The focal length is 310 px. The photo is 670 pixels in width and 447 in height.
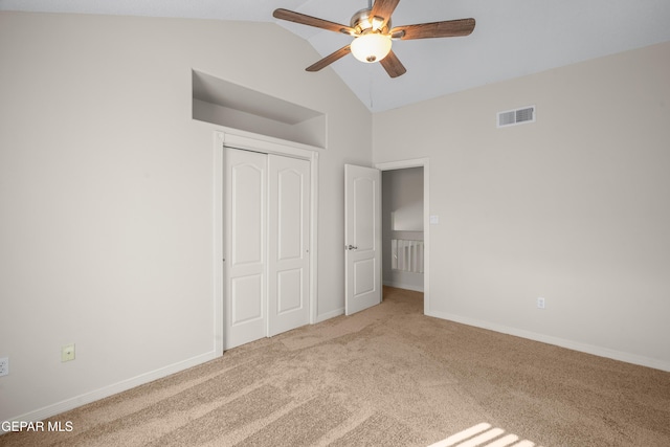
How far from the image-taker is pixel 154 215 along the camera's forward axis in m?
2.49

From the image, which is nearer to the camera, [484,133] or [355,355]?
[355,355]

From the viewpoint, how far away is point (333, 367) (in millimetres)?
2662

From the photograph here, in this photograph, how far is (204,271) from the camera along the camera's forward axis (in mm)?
2799

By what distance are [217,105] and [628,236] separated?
14.0 feet

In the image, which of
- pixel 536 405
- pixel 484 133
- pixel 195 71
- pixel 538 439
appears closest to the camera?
pixel 538 439

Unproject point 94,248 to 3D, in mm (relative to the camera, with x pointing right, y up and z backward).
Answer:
(-1704, -178, -2215)

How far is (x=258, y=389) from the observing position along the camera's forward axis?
2.32 meters

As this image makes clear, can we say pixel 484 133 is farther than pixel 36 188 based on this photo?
Yes

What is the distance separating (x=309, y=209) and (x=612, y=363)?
3.26 metres

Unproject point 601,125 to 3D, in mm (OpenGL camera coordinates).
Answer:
(2506, 926, -2938)

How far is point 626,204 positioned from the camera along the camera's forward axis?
283 centimetres

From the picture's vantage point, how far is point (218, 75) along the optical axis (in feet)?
9.38

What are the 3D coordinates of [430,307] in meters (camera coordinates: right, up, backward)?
(1.25, -1.10, -4.09)

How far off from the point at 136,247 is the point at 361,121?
3.20 meters

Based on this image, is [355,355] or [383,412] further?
[355,355]

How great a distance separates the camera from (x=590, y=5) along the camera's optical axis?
8.43ft

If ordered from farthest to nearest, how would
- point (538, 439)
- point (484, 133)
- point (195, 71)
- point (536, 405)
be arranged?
point (484, 133) → point (195, 71) → point (536, 405) → point (538, 439)

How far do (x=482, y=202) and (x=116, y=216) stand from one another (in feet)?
11.8

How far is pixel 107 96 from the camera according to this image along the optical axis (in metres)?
2.26

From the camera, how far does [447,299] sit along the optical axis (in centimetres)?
395

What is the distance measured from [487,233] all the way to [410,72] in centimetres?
210

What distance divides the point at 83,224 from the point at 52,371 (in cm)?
98
